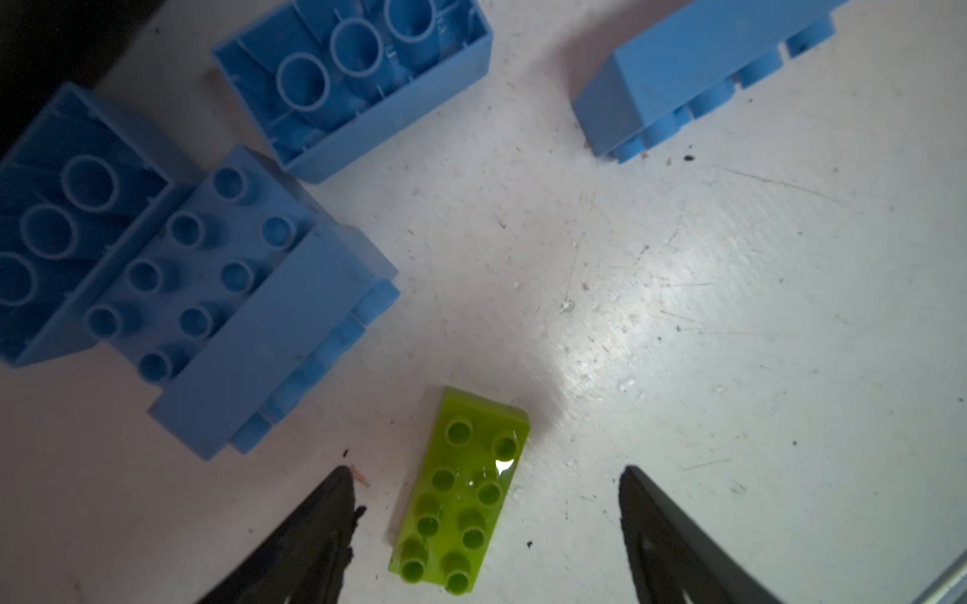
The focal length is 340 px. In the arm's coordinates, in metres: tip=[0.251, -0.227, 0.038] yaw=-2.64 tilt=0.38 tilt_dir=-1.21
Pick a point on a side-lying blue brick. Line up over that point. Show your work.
Side-lying blue brick: pixel (337, 70)
Where the gripper would land: (479, 451)
Error right in the image: about -0.040 m
Error up in the image: about 0.111 m
Image right, in the arm's axes = (cos(yaw), sin(yaw)) = (cos(-2.64), sin(-2.64)) = (-0.877, -0.481)
Image up, in the arm's axes = (-sin(yaw), cos(yaw)) = (0.481, -0.877)
Move = error right * image right + error up * image up = -0.040 * (-0.877, -0.481) + 0.111 * (0.481, -0.877) = (0.088, -0.078) m
Target = tip + move = (0.251, -0.227) + (0.088, -0.078) = (0.339, -0.305) m
Distance to move = sqrt(0.088^2 + (-0.078)^2) = 0.118 m
Lined up before moving (within 0.02 m)? 0.118 >= 0.02, so no
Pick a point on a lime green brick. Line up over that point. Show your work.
Lime green brick: pixel (461, 487)
Where the gripper would land: (479, 451)
Error right in the image: about -0.005 m
Error up in the image: about -0.012 m
Image right, in the arm's axes = (cos(yaw), sin(yaw)) = (cos(-2.64), sin(-2.64)) = (-0.877, -0.481)
Image up, in the arm's axes = (-sin(yaw), cos(yaw)) = (0.481, -0.877)
Move = error right * image right + error up * image up = -0.005 * (-0.877, -0.481) + (-0.012) * (0.481, -0.877) = (-0.001, 0.013) m
Target = tip + move = (0.251, -0.227) + (-0.001, 0.013) = (0.250, -0.214) m
Distance to move = sqrt((-0.001)^2 + 0.013^2) = 0.013 m
Lined up before moving (within 0.02 m)? 0.013 < 0.02, so yes
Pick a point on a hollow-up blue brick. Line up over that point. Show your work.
Hollow-up blue brick: pixel (95, 177)
Where the gripper would land: (479, 451)
Error right in the image: about -0.100 m
Error up in the image: about 0.080 m
Image right, in the arm's axes = (cos(yaw), sin(yaw)) = (cos(-2.64), sin(-2.64)) = (-0.877, -0.481)
Image up, in the arm's axes = (-sin(yaw), cos(yaw)) = (0.481, -0.877)
Move = error right * image right + error up * image up = -0.100 * (-0.877, -0.481) + 0.080 * (0.481, -0.877) = (0.126, -0.022) m
Target = tip + move = (0.251, -0.227) + (0.126, -0.022) = (0.377, -0.249) m
Distance to move = sqrt(0.126^2 + (-0.022)^2) = 0.128 m
Lined up before moving (within 0.02 m)? 0.128 >= 0.02, so no
